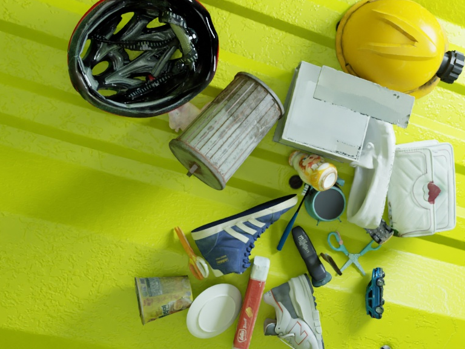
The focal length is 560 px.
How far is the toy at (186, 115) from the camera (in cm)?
110.4
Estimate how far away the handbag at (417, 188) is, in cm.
120.7
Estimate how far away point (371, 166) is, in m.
1.127
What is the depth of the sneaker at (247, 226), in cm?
115.8
